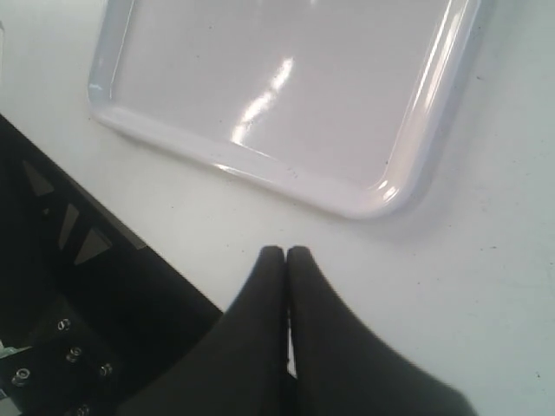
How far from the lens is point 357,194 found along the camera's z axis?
267 mm

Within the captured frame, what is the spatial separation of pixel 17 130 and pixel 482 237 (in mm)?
407

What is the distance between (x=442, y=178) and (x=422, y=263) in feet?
0.166

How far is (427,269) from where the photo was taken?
249 mm

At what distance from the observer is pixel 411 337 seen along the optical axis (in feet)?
0.818

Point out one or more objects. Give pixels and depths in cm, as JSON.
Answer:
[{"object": "tray", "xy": [261, 169], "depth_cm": 29.4}]

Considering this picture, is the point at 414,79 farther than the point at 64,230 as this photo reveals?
No

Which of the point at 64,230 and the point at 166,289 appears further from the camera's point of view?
the point at 64,230

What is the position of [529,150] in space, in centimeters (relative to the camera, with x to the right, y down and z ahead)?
(13.6, -2.0, 23.2)

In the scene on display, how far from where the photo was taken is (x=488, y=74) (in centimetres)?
24.3

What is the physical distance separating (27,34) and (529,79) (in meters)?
0.419

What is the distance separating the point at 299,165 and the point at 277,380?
0.225 metres

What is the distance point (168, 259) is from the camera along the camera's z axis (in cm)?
32.4

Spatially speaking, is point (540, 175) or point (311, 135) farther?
point (311, 135)

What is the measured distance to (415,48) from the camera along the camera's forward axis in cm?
25.8

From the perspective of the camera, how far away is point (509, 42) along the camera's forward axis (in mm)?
240

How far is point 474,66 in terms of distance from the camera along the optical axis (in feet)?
0.806

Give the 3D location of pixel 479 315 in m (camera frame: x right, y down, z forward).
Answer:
(0.111, 0.070, 0.236)
